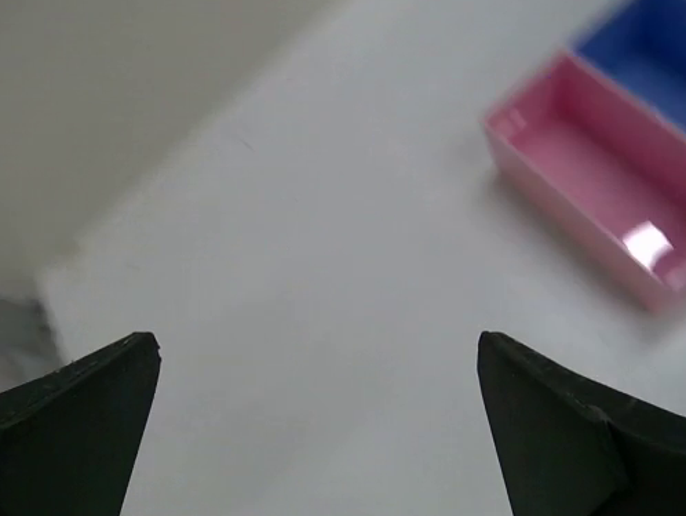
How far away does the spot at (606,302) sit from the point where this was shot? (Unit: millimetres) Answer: approximately 393mm
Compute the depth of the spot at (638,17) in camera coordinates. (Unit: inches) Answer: approximately 16.1in
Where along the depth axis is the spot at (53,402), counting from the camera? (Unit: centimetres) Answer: approximately 9.6cm
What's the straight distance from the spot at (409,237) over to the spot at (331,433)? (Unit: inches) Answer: approximately 7.1in
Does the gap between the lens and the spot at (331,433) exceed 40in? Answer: no
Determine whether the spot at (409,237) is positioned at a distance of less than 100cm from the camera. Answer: yes
